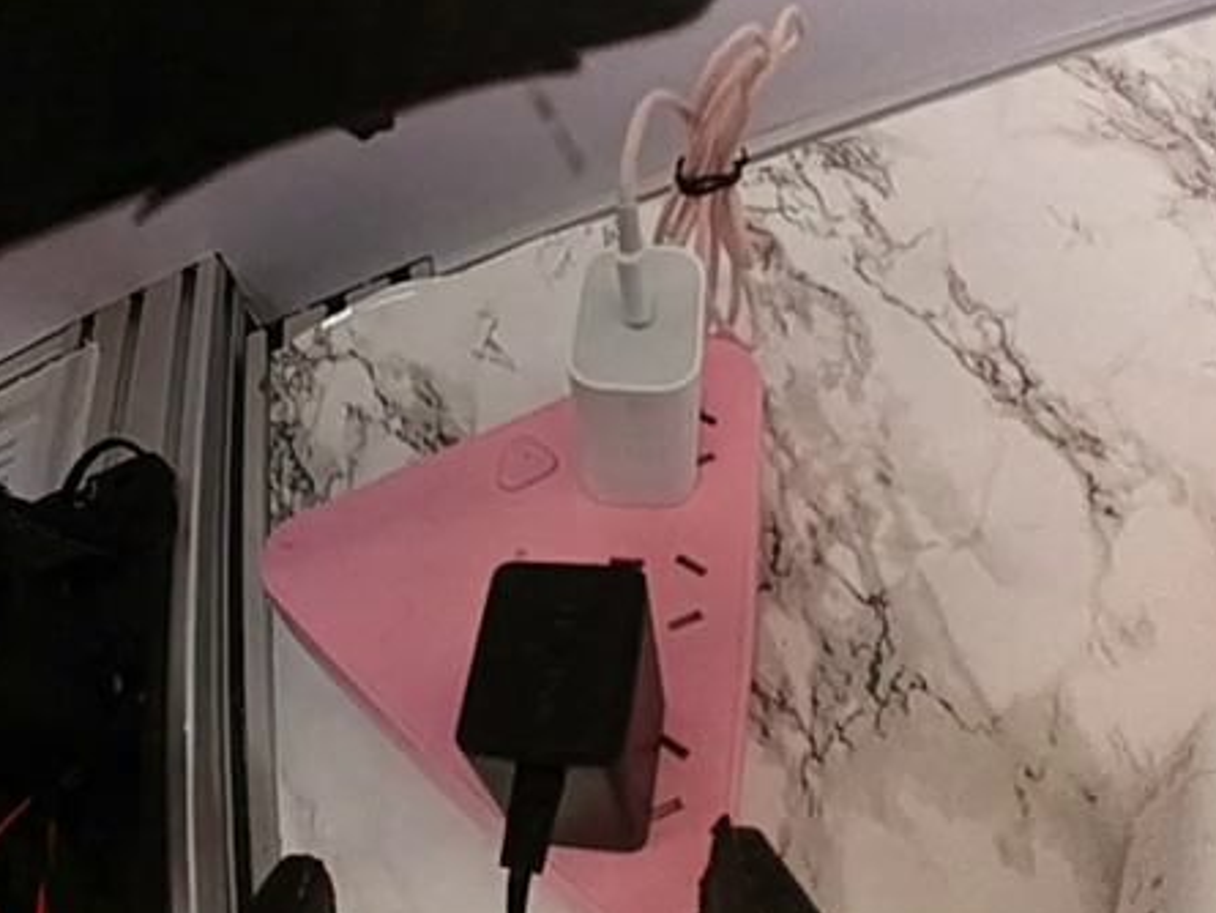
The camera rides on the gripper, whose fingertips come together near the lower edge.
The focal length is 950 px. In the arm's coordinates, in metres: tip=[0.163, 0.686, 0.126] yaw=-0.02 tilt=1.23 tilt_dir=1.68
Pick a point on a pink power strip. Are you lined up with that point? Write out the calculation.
Pink power strip: pixel (381, 575)
Spot straight below the gripper: (499, 896)
Gap right in the image ~ -0.049 m
Gap up in the image ~ 0.093 m
Image right, in the arm's axes = (cos(yaw), sin(yaw)) = (cos(-0.02), sin(-0.02)) = (1.000, -0.020)
Image up, in the arm's axes = (-sin(yaw), cos(yaw)) = (0.020, 1.000)
Move = gap right * image right + gap up * image up = -0.049 * (1.000, -0.020) + 0.093 * (0.020, 1.000) = (-0.047, 0.094) m
Target = tip + move = (0.163, 0.686) + (-0.047, 0.094) = (0.116, 0.780) m
Distance to move = sqrt((-0.047)**2 + 0.094**2) = 0.105 m
Lined up (within 0.02 m)? 0.105 >= 0.02, so no
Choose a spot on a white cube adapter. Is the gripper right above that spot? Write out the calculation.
White cube adapter: pixel (635, 375)
Spot straight below the gripper: (499, 896)
Gap right in the image ~ 0.019 m
Gap up in the image ~ 0.107 m
Image right, in the arm's axes = (cos(yaw), sin(yaw)) = (cos(-0.02), sin(-0.02)) = (1.000, -0.020)
Image up, in the arm's axes = (-sin(yaw), cos(yaw)) = (0.020, 1.000)
Move = gap right * image right + gap up * image up = 0.019 * (1.000, -0.020) + 0.107 * (0.020, 1.000) = (0.021, 0.107) m
Target = tip + move = (0.163, 0.686) + (0.021, 0.107) = (0.184, 0.793) m
Distance to move = sqrt(0.021**2 + 0.107**2) = 0.109 m
Lined up (within 0.02 m)? 0.109 >= 0.02, so no
